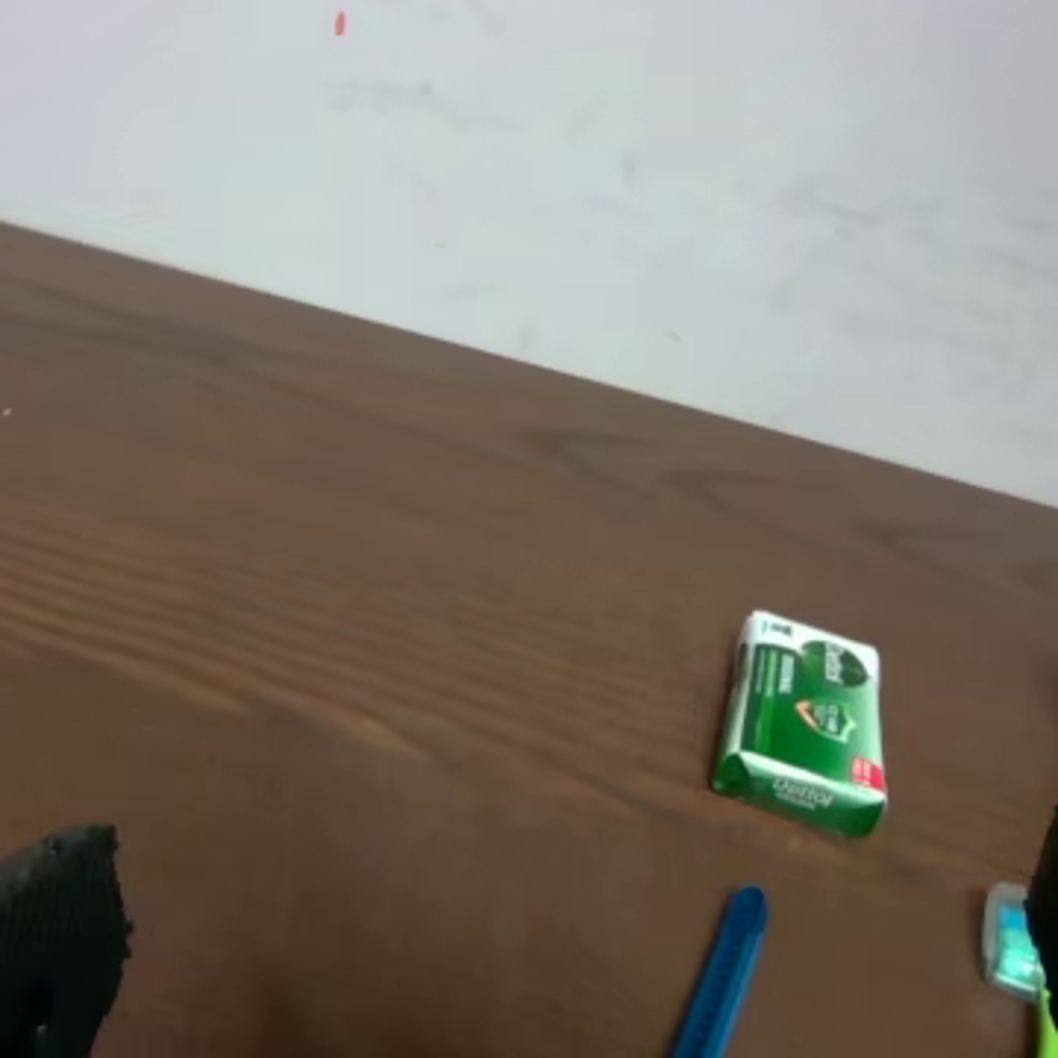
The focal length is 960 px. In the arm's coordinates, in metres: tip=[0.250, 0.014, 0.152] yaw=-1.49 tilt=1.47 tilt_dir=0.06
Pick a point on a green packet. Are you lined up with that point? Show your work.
Green packet: pixel (806, 721)
Spot straight below the gripper: below the image
Gap right in the image ≈ 0.127 m
Gap up in the image ≈ 0.193 m
Image right, in the arm's axes = (cos(yaw), sin(yaw)) = (cos(-1.49), sin(-1.49)) = (0.081, -0.997)
Image up, in the arm's axes = (-sin(yaw), cos(yaw)) = (0.997, 0.081)
Move = gap right · image right + gap up · image up = 0.127 · (0.081, -0.997) + 0.193 · (0.997, 0.081) = (0.203, -0.111) m
Target = tip + move = (0.250, 0.014) + (0.203, -0.111) = (0.453, -0.097) m
Distance to move = √(0.203² + (-0.111)²) = 0.231 m
Lined up (within 0.02 m)? 0.231 ≥ 0.02, so no
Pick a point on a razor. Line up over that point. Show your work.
Razor: pixel (715, 974)
Spot straight below the gripper: below the image
Gap right in the image ≈ 0.089 m
Gap up in the image ≈ 0.103 m
Image right, in the arm's axes = (cos(yaw), sin(yaw)) = (cos(-1.49), sin(-1.49)) = (0.081, -0.997)
Image up, in the arm's axes = (-sin(yaw), cos(yaw)) = (0.997, 0.081)
Move = gap right · image right + gap up · image up = 0.089 · (0.081, -0.997) + 0.103 · (0.997, 0.081) = (0.110, -0.080) m
Target = tip + move = (0.250, 0.014) + (0.110, -0.080) = (0.360, -0.066) m
Distance to move = √(0.110² + (-0.080)²) = 0.136 m
Lined up already (within 0.02 m)? 0.136 ≥ 0.02, so no
